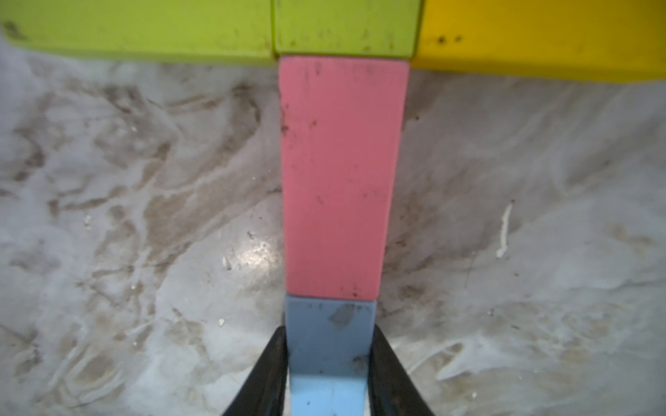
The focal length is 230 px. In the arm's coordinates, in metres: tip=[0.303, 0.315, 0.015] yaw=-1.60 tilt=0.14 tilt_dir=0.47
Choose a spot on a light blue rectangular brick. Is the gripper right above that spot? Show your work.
Light blue rectangular brick: at (330, 363)
Spot straight below the gripper: (329, 339)
Error right in the image ≈ 0.002 m
Error up in the image ≈ 0.005 m (as if seen from straight overhead; perspective puts the point's pixel below the landing spot)
Image right, in the arm's axes = (cos(yaw), sin(yaw)) = (cos(-1.60), sin(-1.60)) = (-0.029, -1.000)
Image up, in the arm's axes = (-sin(yaw), cos(yaw)) = (1.000, -0.029)
Move = error right × image right + error up × image up = 0.002 × (-0.029, -1.000) + 0.005 × (1.000, -0.029) = (0.005, -0.002) m
Target = tip + move = (0.303, 0.315) + (0.005, -0.002) = (0.308, 0.313) m
Distance to move = √(0.005² + (-0.002)²) = 0.005 m
Lined up (within 0.02 m)? 0.005 < 0.02, so yes
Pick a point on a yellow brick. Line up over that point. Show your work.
Yellow brick: at (540, 35)
Spot straight below the gripper: (329, 339)
Error right in the image ≈ 0.044 m
Error up in the image ≈ 0.094 m
Image right, in the arm's axes = (cos(yaw), sin(yaw)) = (cos(-1.60), sin(-1.60)) = (-0.029, -1.000)
Image up, in the arm's axes = (-sin(yaw), cos(yaw)) = (1.000, -0.029)
Move = error right × image right + error up × image up = 0.044 × (-0.029, -1.000) + 0.094 × (1.000, -0.029) = (0.093, -0.047) m
Target = tip + move = (0.303, 0.315) + (0.093, -0.047) = (0.396, 0.268) m
Distance to move = √(0.093² + (-0.047)²) = 0.104 m
Already lined up (within 0.02 m)? 0.104 ≥ 0.02, so no
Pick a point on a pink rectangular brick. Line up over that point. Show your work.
Pink rectangular brick: at (338, 180)
Spot straight below the gripper: (329, 339)
Error right in the image ≈ 0.003 m
Error up in the image ≈ 0.065 m
Image right, in the arm's axes = (cos(yaw), sin(yaw)) = (cos(-1.60), sin(-1.60)) = (-0.029, -1.000)
Image up, in the arm's axes = (-sin(yaw), cos(yaw)) = (1.000, -0.029)
Move = error right × image right + error up × image up = 0.003 × (-0.029, -1.000) + 0.065 × (1.000, -0.029) = (0.065, -0.005) m
Target = tip + move = (0.303, 0.315) + (0.065, -0.005) = (0.368, 0.310) m
Distance to move = √(0.065² + (-0.005)²) = 0.065 m
Already lined up (within 0.02 m)? 0.065 ≥ 0.02, so no
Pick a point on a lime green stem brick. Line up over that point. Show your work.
Lime green stem brick: at (346, 28)
Spot straight below the gripper: (329, 339)
Error right in the image ≈ 0.004 m
Error up in the image ≈ 0.095 m
Image right, in the arm's axes = (cos(yaw), sin(yaw)) = (cos(-1.60), sin(-1.60)) = (-0.029, -1.000)
Image up, in the arm's axes = (-sin(yaw), cos(yaw)) = (1.000, -0.029)
Move = error right × image right + error up × image up = 0.004 × (-0.029, -1.000) + 0.095 × (1.000, -0.029) = (0.095, -0.007) m
Target = tip + move = (0.303, 0.315) + (0.095, -0.007) = (0.398, 0.308) m
Distance to move = √(0.095² + (-0.007)²) = 0.095 m
Already lined up (within 0.02 m)? 0.095 ≥ 0.02, so no
